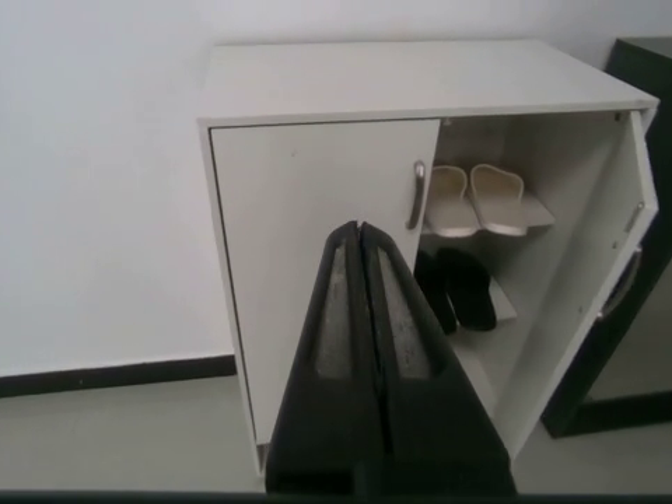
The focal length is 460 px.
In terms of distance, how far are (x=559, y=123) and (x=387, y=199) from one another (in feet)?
1.057

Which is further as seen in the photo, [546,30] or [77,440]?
[77,440]

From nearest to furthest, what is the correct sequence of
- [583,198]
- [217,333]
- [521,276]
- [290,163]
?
1. [290,163]
2. [583,198]
3. [521,276]
4. [217,333]

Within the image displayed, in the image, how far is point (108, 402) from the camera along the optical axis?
1.005 metres

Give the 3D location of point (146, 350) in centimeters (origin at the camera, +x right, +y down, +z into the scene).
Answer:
(-42.0, 21.8, 99.0)

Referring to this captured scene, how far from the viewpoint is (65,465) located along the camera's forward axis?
0.910 meters

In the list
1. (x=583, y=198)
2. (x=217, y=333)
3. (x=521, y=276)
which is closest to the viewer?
(x=583, y=198)

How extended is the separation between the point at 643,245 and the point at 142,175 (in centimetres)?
79.7

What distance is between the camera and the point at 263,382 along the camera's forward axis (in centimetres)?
68.6

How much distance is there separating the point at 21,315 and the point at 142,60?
0.578 metres

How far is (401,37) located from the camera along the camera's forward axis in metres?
0.681

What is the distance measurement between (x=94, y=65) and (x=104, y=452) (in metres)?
0.762

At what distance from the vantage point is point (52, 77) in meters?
0.631

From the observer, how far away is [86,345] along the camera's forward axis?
0.952m

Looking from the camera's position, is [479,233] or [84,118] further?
[479,233]

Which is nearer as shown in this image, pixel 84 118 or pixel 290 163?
pixel 290 163

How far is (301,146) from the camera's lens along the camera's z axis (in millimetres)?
457

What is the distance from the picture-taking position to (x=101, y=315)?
0.910 meters

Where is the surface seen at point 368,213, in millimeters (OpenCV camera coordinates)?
(37, -44, 527)

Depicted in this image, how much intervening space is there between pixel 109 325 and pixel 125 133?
433 mm

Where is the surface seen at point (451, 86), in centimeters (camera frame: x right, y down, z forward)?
(12.9, -18.6, 51.8)

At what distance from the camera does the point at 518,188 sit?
2.315 feet

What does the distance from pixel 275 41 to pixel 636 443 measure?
1.115 meters
